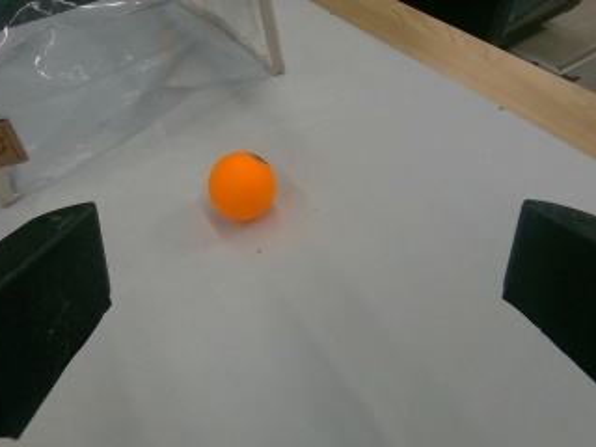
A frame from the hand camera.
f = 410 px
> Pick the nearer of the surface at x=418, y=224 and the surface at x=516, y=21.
the surface at x=418, y=224
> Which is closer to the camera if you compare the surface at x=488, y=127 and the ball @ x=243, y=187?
The ball @ x=243, y=187, it seems.
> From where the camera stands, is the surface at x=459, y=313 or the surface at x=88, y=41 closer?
The nearer one is the surface at x=459, y=313.
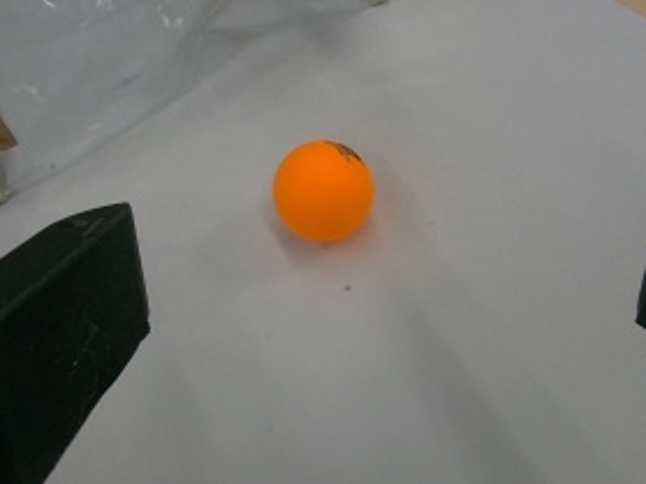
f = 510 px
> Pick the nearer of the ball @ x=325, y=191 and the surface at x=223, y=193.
the ball @ x=325, y=191
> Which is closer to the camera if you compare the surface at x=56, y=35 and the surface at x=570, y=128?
The surface at x=570, y=128, it seems.
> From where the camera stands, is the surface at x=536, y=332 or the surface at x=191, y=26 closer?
The nearer one is the surface at x=536, y=332.
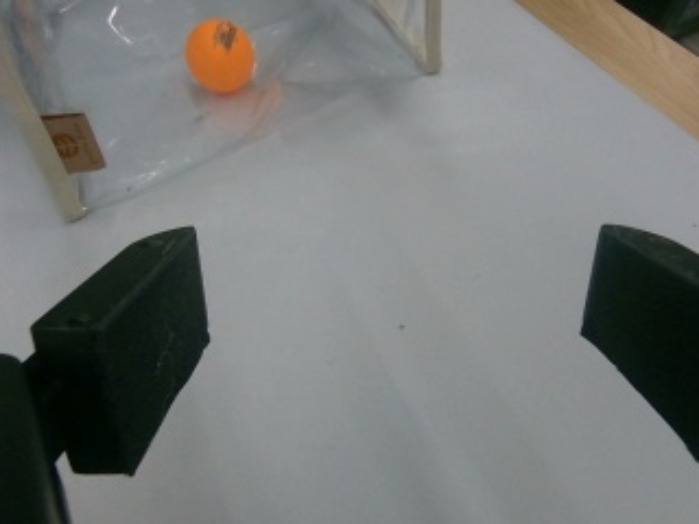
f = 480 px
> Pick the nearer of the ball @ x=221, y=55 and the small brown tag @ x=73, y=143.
the small brown tag
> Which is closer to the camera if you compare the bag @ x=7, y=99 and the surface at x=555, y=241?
The bag @ x=7, y=99, it seems.
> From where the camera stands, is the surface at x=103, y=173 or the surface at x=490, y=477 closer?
The nearer one is the surface at x=490, y=477.
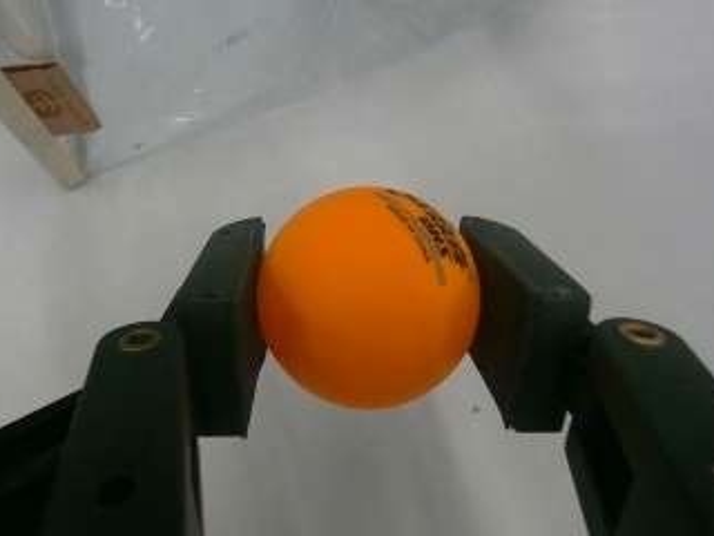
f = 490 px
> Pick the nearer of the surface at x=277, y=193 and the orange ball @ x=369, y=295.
the orange ball @ x=369, y=295
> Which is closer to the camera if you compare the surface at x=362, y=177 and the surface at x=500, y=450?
The surface at x=500, y=450, it seems.
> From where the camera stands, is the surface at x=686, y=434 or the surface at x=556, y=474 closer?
The nearer one is the surface at x=686, y=434.
